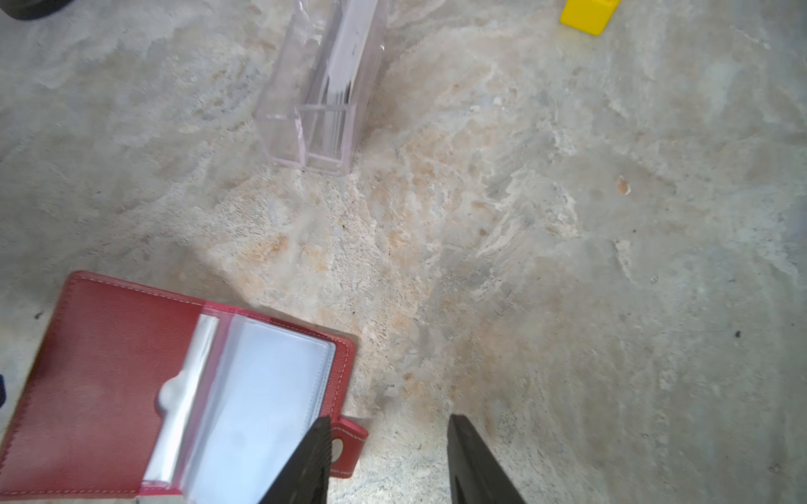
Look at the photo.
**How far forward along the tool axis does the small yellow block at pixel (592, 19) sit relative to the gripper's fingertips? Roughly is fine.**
7 inches.

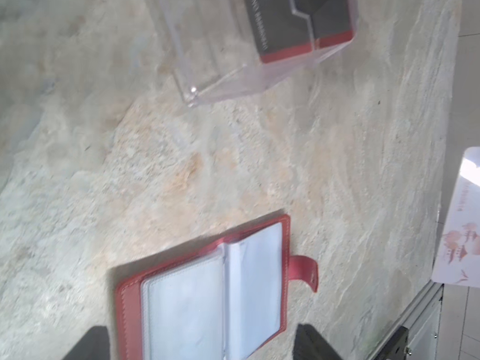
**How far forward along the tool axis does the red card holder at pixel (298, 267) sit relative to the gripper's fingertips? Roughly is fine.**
6 inches.

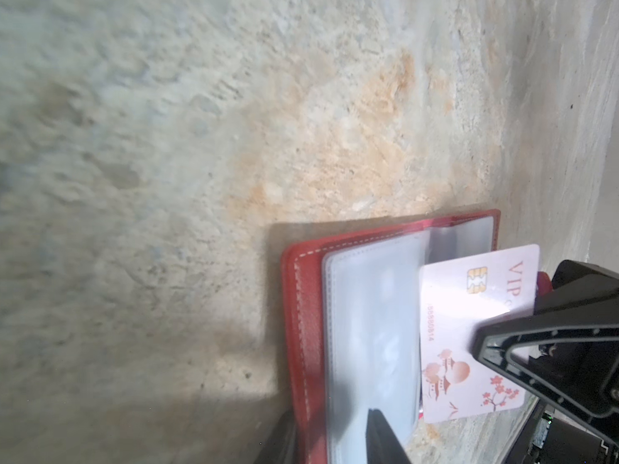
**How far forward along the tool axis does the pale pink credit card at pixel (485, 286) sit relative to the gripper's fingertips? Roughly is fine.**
2 inches.

